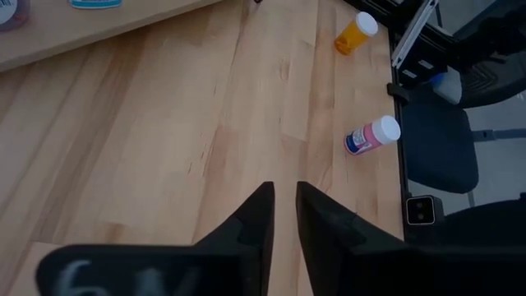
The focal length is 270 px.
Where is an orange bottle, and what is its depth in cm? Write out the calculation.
Location: (360, 30)
Edges: (347, 26), (363, 42)
Size in pixels = √((363 - 347)² + (42 - 26)²) = 23 px
True size ≈ 3.9 cm
Depth = focal length × true size / size in pixels = 270 × 3.9 / 23 = 45.8 cm
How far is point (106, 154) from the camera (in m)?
0.28
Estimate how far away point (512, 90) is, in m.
0.66
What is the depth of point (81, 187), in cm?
25.6
